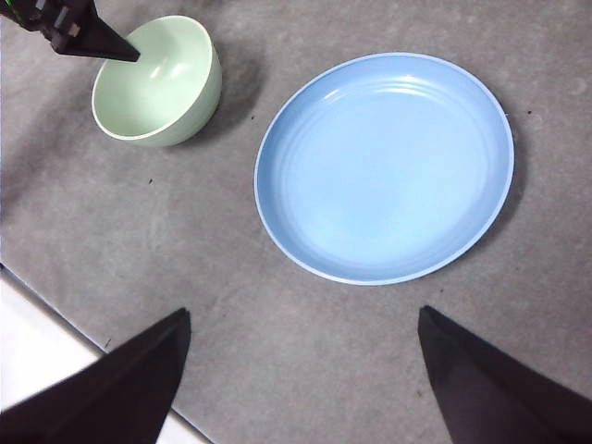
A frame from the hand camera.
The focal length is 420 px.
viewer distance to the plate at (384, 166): 0.35 meters.
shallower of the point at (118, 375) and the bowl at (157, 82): The point at (118, 375).
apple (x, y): Not visible.
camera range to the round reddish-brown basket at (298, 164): No round reddish-brown basket visible.
